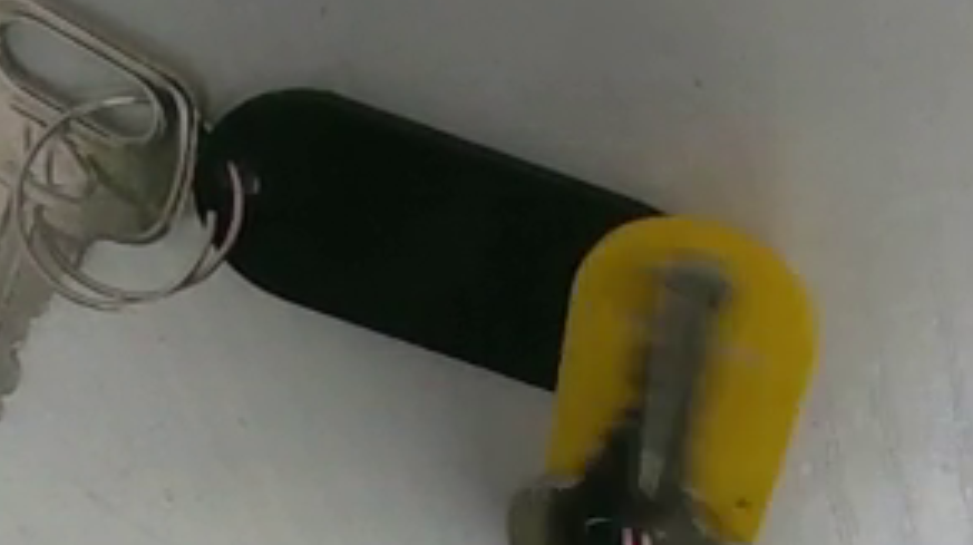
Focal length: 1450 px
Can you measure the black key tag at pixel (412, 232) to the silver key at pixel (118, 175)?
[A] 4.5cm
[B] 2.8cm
B
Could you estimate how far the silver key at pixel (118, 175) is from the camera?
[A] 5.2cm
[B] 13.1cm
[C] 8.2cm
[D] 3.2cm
B
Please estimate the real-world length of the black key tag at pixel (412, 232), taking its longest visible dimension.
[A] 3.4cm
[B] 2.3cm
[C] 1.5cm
A
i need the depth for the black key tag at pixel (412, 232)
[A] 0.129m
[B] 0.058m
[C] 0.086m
A
